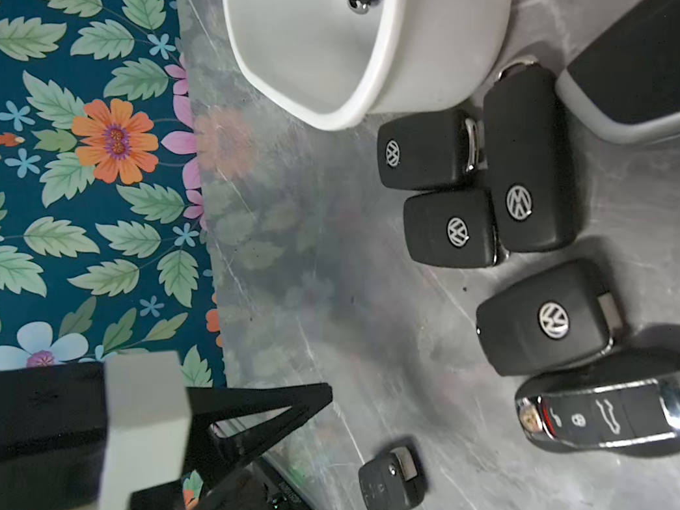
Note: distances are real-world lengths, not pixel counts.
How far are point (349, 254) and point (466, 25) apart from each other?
183 millimetres

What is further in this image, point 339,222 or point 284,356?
point 284,356

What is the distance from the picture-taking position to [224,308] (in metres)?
0.612

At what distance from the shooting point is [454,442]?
0.229m

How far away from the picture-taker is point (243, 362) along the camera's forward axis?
0.569 metres

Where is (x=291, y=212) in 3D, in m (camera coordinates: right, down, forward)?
(-0.035, -0.033, 0.384)

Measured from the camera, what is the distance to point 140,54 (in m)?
0.690

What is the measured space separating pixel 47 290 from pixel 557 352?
68.5 cm

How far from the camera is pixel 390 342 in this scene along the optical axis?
274mm

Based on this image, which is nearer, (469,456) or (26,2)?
(469,456)

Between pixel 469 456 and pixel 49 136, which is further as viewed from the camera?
pixel 49 136

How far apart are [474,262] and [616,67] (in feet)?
0.284

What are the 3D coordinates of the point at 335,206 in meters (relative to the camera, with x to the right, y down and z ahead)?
(0.001, -0.032, 0.314)

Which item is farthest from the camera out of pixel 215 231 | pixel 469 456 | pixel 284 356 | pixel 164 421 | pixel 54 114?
pixel 54 114

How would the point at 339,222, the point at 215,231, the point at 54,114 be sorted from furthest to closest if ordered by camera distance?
1. the point at 54,114
2. the point at 215,231
3. the point at 339,222

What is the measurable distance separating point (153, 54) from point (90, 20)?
7.1 centimetres

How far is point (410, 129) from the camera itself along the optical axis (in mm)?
202

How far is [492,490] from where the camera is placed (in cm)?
20.7

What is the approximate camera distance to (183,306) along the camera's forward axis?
0.748m

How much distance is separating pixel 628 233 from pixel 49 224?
0.701 meters

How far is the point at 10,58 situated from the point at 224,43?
12.26 inches

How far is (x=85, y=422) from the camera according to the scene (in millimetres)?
135

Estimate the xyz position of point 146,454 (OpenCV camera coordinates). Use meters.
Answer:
(-0.051, 0.052, 0.145)
